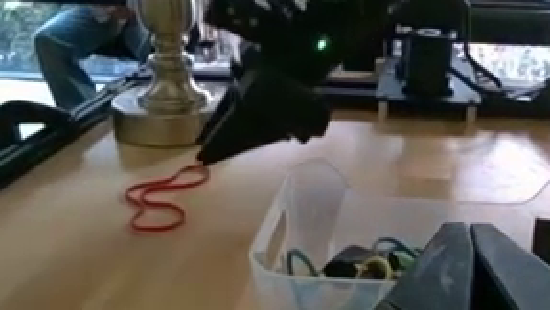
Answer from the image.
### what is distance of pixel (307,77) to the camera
Pixel (307,77) sits about 48.5 centimeters away.

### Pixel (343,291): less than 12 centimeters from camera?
no

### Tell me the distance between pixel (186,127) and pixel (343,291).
About 39.6 centimeters apart.

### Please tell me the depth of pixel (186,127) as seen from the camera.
Maybe 64.3 centimeters.

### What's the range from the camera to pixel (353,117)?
It's about 71.7 centimeters away.

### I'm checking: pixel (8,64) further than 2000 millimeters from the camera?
yes

